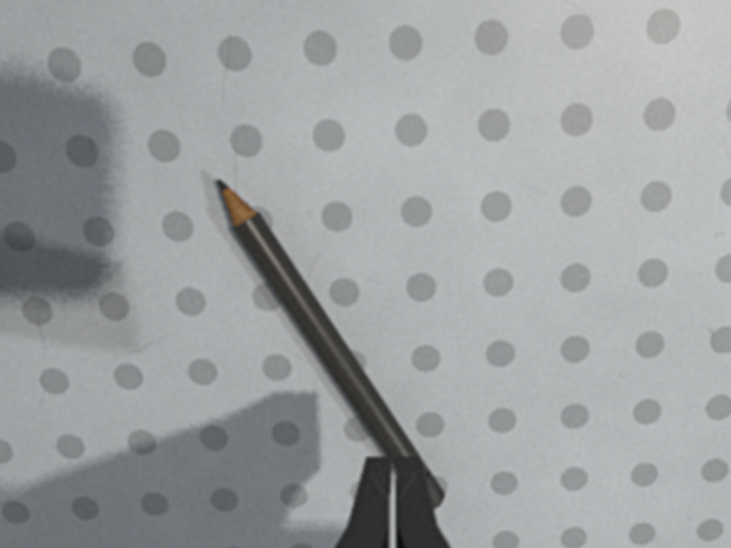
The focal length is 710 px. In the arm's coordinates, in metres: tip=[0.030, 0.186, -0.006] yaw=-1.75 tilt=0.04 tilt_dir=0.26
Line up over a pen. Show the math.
Pen: pixel (321, 333)
Going straight down, the gripper lands at: (398, 374)
Error right in the image ≈ -0.019 m
Error up in the image ≈ 0.014 m
Image right, in the arm's axes = (cos(yaw), sin(yaw)) = (cos(-1.75), sin(-1.75)) = (-0.178, -0.984)
Image up, in the arm's axes = (-sin(yaw), cos(yaw)) = (0.984, -0.178)
Move = error right × image right + error up × image up = -0.019 × (-0.178, -0.984) + 0.014 × (0.984, -0.178) = (0.017, 0.016) m
Goal = tip + move = (0.030, 0.186) + (0.017, 0.016) = (0.047, 0.202) m
Length of the move = √(0.017² + 0.016²) = 0.023 m
Already lined up (within 0.02 m)? 0.023 ≥ 0.02, so no
